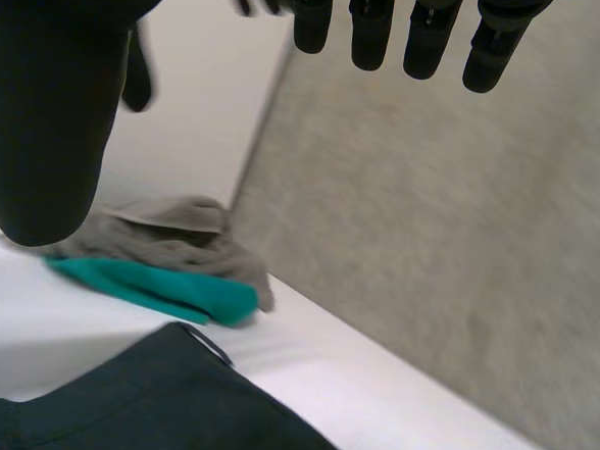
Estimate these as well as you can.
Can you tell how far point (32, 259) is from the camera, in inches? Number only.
20.4
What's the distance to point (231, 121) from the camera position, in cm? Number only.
87.7
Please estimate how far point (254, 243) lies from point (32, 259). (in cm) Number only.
47.4
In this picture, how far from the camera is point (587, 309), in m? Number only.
0.541
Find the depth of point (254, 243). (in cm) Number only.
92.4
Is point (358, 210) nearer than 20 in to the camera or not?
No
